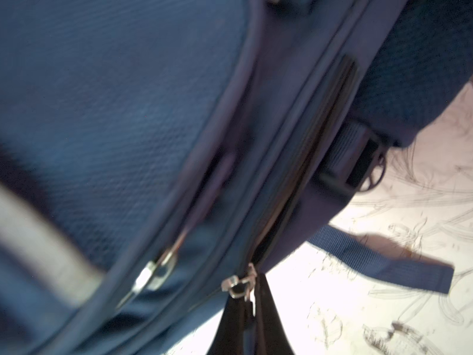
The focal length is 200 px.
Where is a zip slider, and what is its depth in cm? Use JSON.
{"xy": [232, 281], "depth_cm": 8.4}
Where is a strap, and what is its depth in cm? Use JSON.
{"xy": [416, 274], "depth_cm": 16.5}
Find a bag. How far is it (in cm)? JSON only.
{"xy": [153, 84], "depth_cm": 5.8}
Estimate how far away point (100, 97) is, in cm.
6.0
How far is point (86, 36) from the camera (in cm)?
6.7
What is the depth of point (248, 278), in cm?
8.4
